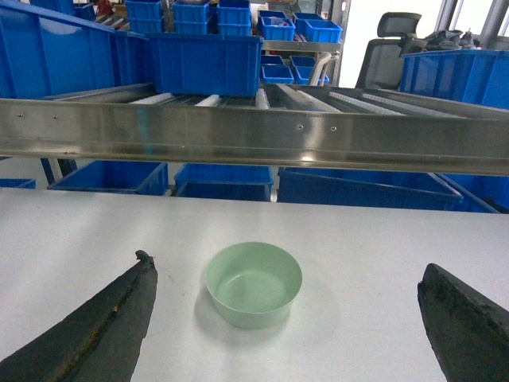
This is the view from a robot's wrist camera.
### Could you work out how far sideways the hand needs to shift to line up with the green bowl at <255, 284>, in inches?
0.9 in to the left to line up with the green bowl at <255, 284>.

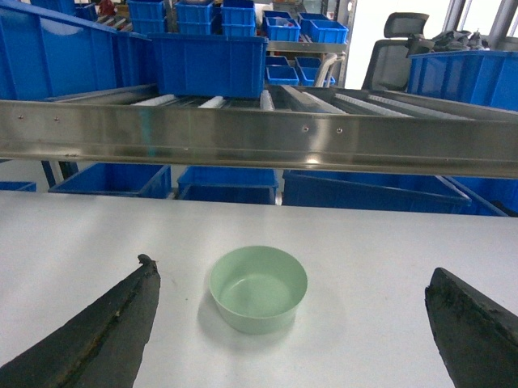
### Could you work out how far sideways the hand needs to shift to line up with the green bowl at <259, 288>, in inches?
0.9 in to the left to line up with the green bowl at <259, 288>.

